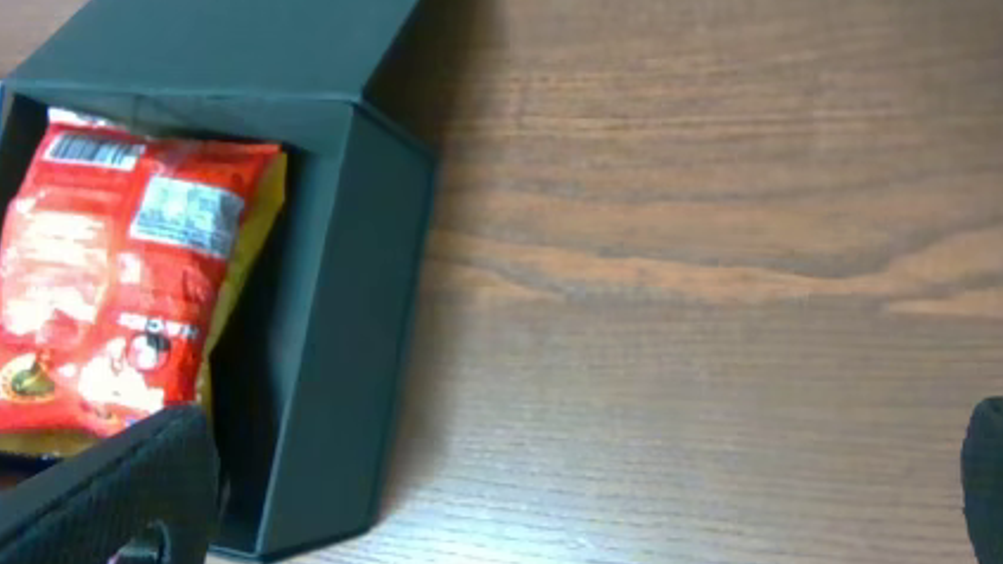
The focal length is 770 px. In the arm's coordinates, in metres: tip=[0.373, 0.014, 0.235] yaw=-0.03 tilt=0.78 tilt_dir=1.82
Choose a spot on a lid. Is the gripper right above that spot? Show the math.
Lid: at (262, 3)
Spot straight below the gripper: (733, 438)
Offset right in the image ≈ -0.212 m
Offset up in the image ≈ 0.203 m
Image right, in the arm's axes = (cos(yaw), sin(yaw)) = (cos(-0.03), sin(-0.03)) = (1.000, -0.030)
Image up, in the arm's axes = (-sin(yaw), cos(yaw)) = (0.030, 1.000)
Move = offset right × image right + offset up × image up = -0.212 × (1.000, -0.030) + 0.203 × (0.030, 1.000) = (-0.206, 0.209) m
New position = tip + move = (0.373, 0.014) + (-0.206, 0.209) = (0.167, 0.223) m
Length of the move = √((-0.206)² + 0.209²) = 0.293 m
Lined up (within 0.02 m)? 0.293 ≥ 0.02, so no
